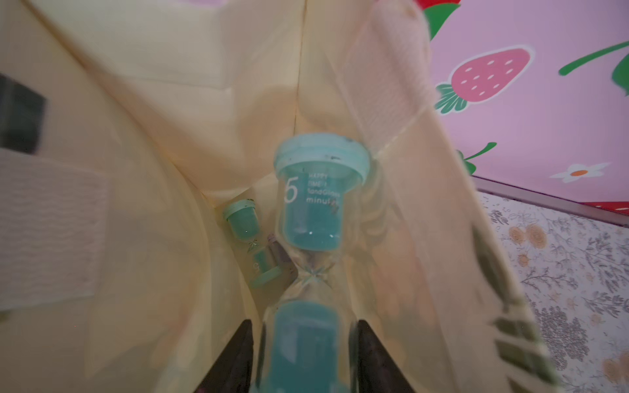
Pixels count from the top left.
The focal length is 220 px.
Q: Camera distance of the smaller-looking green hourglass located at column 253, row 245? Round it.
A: 29 cm.
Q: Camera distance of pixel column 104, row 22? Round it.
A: 7 cm.
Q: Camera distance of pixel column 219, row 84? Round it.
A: 10 cm.
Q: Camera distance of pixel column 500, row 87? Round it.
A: 25 cm.
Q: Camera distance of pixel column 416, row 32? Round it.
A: 6 cm.
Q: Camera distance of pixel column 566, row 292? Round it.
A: 35 cm.
